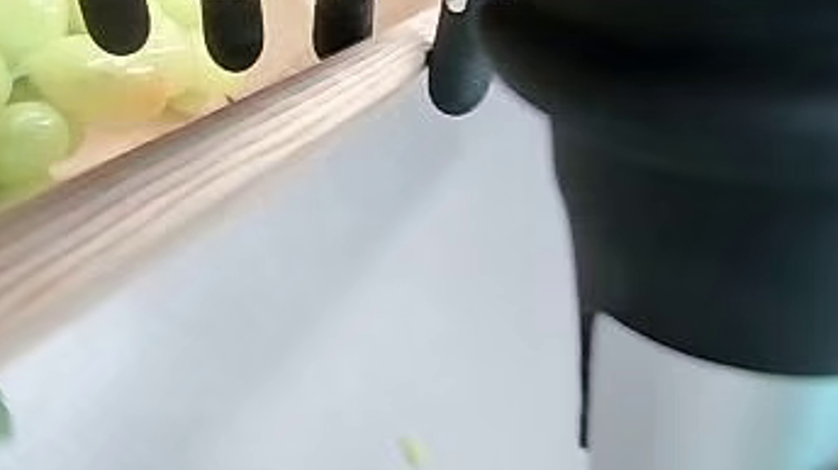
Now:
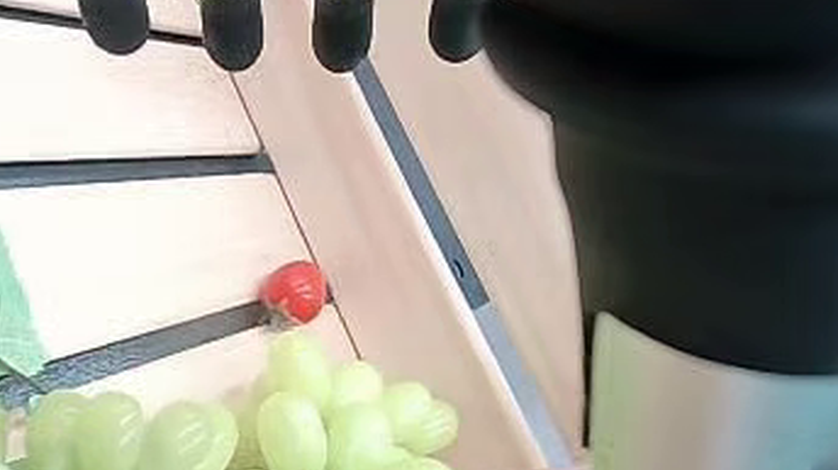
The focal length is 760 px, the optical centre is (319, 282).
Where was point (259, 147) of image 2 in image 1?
out of view
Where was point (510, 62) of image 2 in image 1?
on the gripper
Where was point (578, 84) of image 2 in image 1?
on the gripper
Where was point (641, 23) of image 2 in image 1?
on the gripper
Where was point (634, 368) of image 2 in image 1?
on the gripper
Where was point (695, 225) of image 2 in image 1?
on the gripper
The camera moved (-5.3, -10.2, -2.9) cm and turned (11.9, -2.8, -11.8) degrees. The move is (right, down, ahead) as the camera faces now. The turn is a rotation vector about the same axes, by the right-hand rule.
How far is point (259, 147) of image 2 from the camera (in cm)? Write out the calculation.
Same point in image 1: out of view, so can't triangulate
Depth ≈ 38.1 cm
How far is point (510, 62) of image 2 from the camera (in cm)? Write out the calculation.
Same point in image 1: it moves with the camera, so can't triangulate
Depth ≈ 6.6 cm
